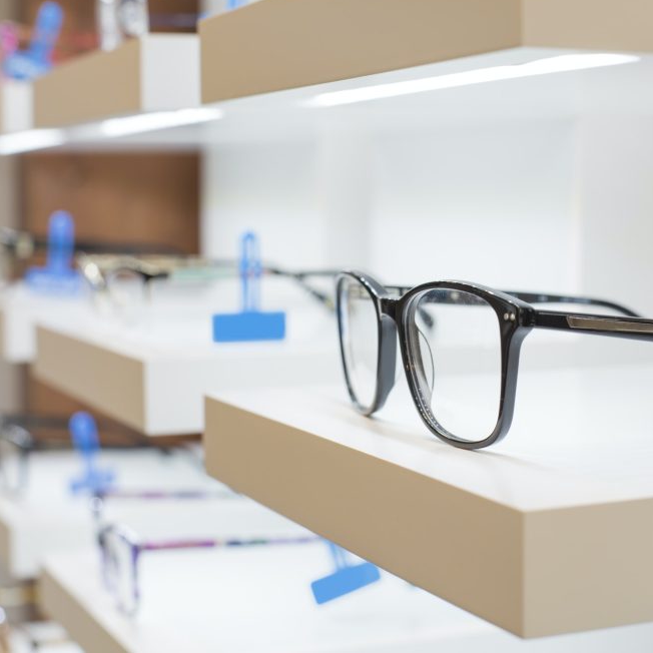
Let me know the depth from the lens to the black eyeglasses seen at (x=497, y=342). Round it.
That's 27 in.
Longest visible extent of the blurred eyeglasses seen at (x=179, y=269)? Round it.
Approximately 5 in.
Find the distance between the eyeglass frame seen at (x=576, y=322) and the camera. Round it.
23 in, roughly.
